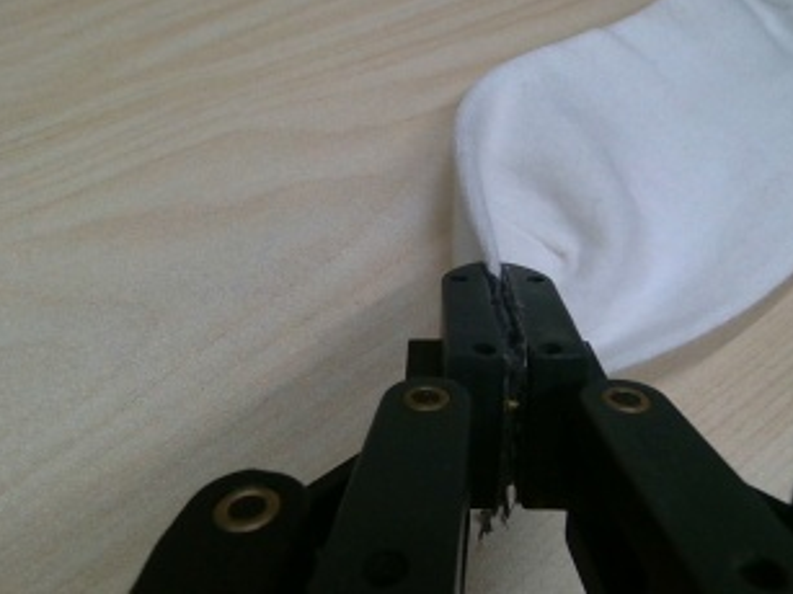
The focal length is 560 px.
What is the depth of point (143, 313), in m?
0.107
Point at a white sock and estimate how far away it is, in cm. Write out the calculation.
Position in the image: (678, 145)
Edges: (618, 24), (782, 278)
Size in the image = sqrt((782 - 618)^2 + (278 - 24)^2) = 302 px
True size: about 8.1 cm
Distance = focal length * true size / size in the image = 560 * 8.1 / 302 = 15.0 cm
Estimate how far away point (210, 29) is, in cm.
13.6
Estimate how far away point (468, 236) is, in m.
0.109
